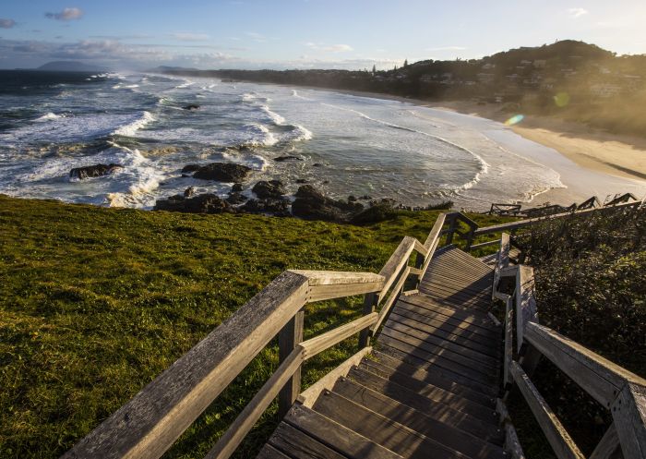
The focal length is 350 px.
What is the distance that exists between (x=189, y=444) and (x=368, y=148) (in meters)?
40.1

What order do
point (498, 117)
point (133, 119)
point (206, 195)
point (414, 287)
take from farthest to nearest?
point (498, 117) → point (133, 119) → point (206, 195) → point (414, 287)

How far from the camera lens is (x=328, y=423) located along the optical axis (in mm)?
2730

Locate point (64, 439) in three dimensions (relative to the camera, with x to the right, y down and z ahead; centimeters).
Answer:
(-272, 220, 372)

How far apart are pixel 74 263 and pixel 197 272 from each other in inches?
133

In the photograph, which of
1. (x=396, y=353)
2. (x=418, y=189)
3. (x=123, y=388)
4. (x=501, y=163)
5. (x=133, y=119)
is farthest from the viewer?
(x=133, y=119)

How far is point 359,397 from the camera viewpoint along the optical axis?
12.5 feet

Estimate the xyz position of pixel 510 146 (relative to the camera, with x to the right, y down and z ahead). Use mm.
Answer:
(24595, -10878, 46281)

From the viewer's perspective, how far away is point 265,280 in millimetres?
9164

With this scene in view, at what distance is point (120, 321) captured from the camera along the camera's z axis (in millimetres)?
6238

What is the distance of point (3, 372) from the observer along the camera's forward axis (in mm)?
4480

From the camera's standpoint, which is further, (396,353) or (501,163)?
(501,163)

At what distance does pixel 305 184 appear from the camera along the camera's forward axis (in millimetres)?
29375

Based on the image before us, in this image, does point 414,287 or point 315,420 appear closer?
point 315,420

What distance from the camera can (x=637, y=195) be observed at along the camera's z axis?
2831cm

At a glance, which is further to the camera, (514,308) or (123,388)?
(514,308)

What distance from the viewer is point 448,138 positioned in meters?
50.2

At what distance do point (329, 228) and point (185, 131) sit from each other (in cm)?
3549

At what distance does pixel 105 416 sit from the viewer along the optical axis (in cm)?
411

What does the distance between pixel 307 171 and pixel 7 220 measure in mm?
22285

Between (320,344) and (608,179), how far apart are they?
40011 millimetres

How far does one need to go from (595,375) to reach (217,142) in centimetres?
4187

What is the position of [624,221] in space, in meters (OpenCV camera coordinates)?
(8.40, -0.23, 9.85)
